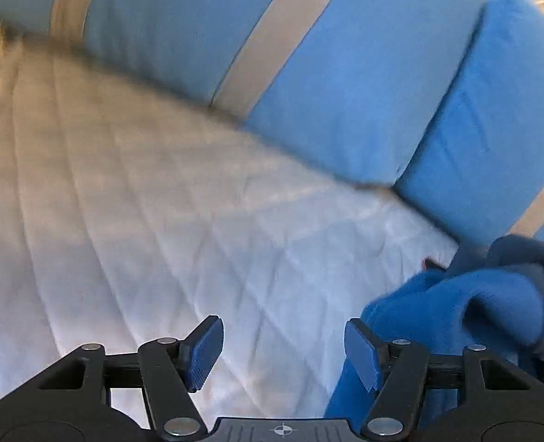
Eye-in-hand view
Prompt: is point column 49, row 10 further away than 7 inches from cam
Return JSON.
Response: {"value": true}

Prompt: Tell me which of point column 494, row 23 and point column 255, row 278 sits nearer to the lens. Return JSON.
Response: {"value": "point column 255, row 278"}

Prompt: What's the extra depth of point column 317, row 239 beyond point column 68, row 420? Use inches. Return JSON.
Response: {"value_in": 9.2}

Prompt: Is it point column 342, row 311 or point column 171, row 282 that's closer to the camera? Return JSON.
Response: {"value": "point column 171, row 282"}

